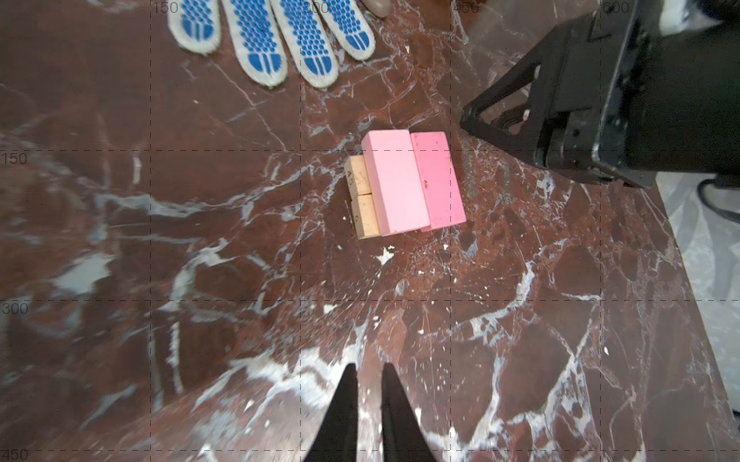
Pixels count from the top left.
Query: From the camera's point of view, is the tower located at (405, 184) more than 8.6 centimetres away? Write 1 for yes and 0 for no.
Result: 1
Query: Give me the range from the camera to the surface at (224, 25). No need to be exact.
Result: 16 centimetres
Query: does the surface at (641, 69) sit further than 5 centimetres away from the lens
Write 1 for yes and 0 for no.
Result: 1
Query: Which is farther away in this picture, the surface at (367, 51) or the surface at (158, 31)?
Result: the surface at (367, 51)
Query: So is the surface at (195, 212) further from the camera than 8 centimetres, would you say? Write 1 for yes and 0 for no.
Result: 1
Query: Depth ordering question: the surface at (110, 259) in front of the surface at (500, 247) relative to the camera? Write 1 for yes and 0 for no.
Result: 1
